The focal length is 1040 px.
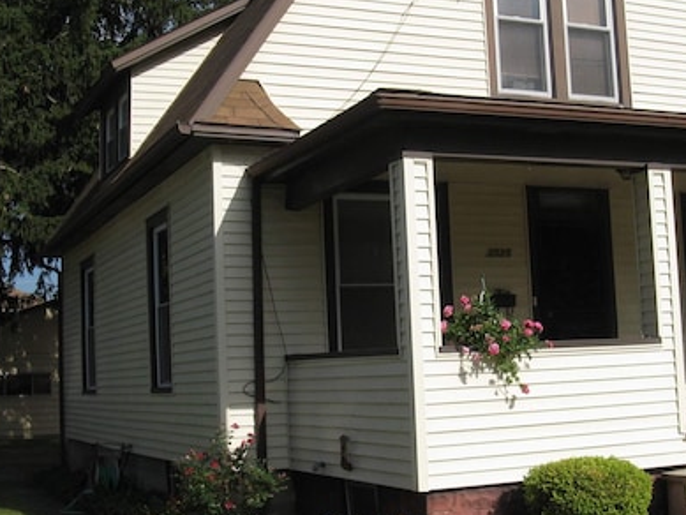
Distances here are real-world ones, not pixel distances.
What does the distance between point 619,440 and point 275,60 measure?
5254mm

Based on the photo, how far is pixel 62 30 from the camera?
2306cm

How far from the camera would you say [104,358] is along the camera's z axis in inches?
612

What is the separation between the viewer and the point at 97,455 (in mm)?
15614

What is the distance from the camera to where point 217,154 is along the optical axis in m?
10.2

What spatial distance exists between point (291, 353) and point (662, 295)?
3.62 meters

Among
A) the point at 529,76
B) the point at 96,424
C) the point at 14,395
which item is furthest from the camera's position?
the point at 14,395

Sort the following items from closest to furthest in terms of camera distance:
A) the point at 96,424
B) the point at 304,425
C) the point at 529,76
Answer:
the point at 304,425
the point at 529,76
the point at 96,424

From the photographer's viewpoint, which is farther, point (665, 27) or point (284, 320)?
point (665, 27)

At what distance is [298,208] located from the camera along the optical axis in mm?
10320

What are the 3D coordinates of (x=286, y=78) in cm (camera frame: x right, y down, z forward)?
(-59, -189, 1103)

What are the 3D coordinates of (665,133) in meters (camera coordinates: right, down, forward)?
(2.92, -1.13, 9.23)

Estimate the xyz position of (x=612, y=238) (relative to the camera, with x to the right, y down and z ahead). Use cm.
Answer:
(313, -22, 1187)

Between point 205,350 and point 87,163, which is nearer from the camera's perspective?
point 205,350

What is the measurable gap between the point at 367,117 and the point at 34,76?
1526 cm

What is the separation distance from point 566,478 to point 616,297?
4285mm

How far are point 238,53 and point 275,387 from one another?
3.40 meters

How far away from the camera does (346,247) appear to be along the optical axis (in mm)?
10680

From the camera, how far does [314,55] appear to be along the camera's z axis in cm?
1115

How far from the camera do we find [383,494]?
8.83m

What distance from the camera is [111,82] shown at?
1445cm

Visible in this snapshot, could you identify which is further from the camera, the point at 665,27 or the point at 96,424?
the point at 96,424

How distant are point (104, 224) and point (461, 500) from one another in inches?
345
